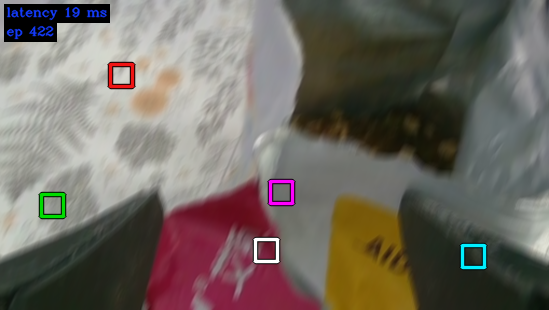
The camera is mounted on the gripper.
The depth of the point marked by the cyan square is 9.5cm.
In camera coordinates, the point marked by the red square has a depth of 53.8cm.
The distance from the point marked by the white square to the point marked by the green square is 29.6cm.
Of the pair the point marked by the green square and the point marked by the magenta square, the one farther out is the point marked by the green square.
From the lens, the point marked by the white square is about 22.4cm away.
